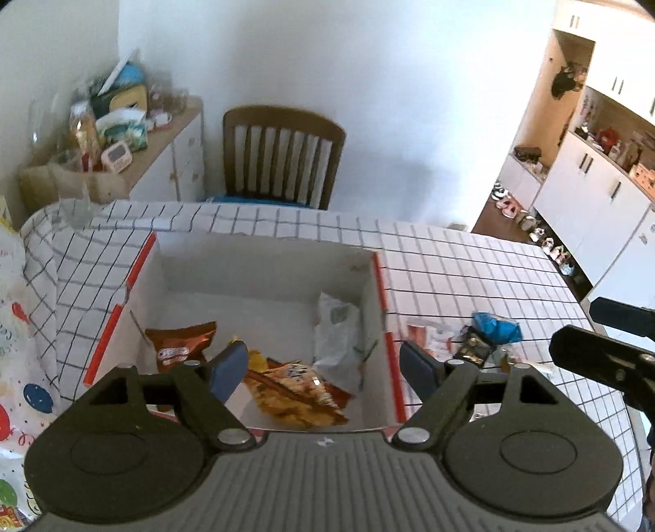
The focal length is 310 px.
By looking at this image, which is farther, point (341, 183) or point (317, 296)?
point (341, 183)

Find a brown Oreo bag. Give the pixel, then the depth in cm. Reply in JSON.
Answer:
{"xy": [180, 342], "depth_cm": 29.1}

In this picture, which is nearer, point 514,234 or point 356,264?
point 356,264

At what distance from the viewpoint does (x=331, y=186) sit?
3.500 ft

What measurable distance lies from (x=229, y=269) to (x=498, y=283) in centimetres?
47.6

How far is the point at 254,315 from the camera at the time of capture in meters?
0.392

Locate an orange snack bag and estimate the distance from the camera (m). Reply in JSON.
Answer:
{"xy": [295, 393], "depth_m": 0.261}

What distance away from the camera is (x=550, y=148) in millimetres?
2198

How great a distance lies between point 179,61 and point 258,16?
12.39 inches

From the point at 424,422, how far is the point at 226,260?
13.29 inches

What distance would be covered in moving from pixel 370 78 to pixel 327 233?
72.9 cm

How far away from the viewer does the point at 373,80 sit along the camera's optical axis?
0.910 meters

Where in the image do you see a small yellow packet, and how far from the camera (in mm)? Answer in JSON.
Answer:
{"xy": [257, 357], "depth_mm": 330}

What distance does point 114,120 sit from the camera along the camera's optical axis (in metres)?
0.562

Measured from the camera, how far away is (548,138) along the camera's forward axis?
2.206 m

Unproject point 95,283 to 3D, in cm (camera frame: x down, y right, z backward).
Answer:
(1.6, -35.1, -37.7)

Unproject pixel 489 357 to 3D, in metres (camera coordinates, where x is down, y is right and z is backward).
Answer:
(0.127, 0.247, -0.397)

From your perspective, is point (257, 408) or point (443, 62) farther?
point (443, 62)

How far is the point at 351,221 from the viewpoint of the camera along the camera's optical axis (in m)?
0.571

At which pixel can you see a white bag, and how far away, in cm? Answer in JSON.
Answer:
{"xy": [338, 336], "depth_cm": 35.6}

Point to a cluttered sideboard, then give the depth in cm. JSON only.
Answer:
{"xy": [119, 139], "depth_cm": 56.6}

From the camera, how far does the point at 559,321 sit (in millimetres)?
472

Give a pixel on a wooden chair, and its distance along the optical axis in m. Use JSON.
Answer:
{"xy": [283, 156], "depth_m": 1.071}
